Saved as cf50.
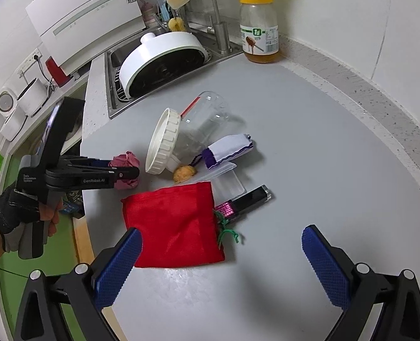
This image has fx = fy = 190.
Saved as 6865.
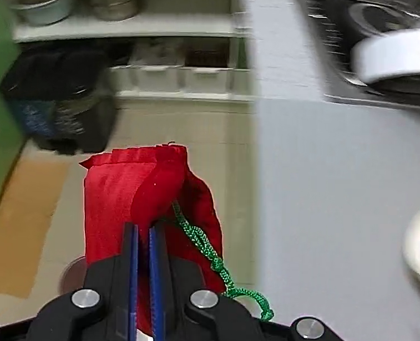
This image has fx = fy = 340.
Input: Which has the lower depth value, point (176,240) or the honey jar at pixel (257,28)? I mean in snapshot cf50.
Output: point (176,240)
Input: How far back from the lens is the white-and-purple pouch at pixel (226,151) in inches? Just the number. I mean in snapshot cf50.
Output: 9.3
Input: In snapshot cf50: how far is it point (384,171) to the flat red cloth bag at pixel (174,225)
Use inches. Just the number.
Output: 12.5
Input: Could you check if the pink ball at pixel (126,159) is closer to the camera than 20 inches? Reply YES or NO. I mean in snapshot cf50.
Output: YES
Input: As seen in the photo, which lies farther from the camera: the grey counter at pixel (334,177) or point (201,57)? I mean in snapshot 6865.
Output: point (201,57)
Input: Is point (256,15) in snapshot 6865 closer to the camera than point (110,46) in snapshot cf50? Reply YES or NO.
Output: YES
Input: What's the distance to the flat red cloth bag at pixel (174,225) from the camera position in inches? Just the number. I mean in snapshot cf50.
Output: 8.0
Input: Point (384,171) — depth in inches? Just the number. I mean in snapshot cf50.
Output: 8.2
